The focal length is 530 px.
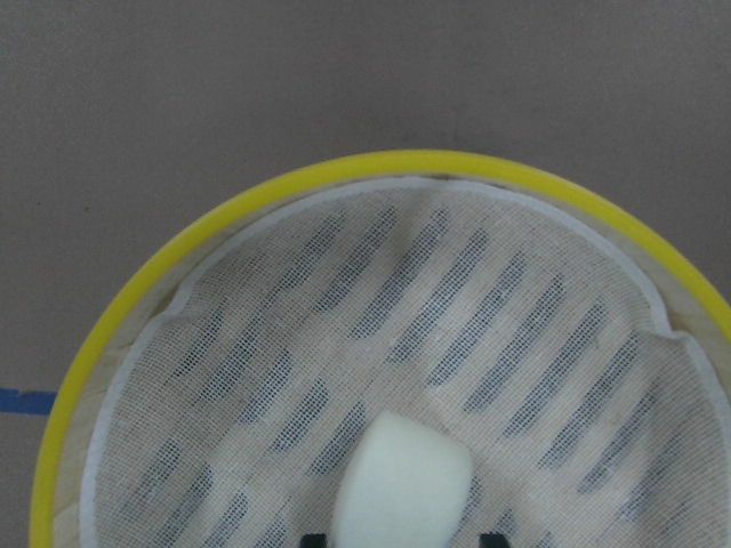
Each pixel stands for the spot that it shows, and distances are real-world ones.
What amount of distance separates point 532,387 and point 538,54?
12.9 cm

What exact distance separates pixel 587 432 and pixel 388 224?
99mm

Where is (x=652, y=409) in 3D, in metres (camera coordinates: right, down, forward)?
(0.097, 0.045, 0.180)

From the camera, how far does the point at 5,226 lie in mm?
219

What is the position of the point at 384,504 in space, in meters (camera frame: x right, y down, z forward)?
(0.006, 0.068, 0.159)

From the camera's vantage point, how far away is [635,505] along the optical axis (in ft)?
0.593

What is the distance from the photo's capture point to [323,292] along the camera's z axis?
18.7 centimetres

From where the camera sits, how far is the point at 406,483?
16.0cm

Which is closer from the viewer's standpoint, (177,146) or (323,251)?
(323,251)

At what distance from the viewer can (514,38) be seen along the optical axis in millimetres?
209

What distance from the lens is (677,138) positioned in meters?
0.206

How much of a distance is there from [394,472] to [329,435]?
3.4 cm

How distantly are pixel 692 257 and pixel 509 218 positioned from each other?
8.5 cm

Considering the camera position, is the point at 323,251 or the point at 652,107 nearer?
the point at 323,251

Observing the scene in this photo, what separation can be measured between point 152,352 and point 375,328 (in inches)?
2.99

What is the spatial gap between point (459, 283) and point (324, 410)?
65 millimetres

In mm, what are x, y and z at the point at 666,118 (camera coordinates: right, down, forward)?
(117, -62, 206)

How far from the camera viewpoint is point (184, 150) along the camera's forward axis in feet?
0.707

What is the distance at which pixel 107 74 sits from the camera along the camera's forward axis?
0.712ft

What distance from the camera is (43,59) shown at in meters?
0.218

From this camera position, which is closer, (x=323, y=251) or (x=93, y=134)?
(x=323, y=251)

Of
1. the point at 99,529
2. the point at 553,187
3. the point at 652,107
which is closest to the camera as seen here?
the point at 553,187

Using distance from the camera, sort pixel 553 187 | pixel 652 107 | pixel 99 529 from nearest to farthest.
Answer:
pixel 553 187, pixel 99 529, pixel 652 107
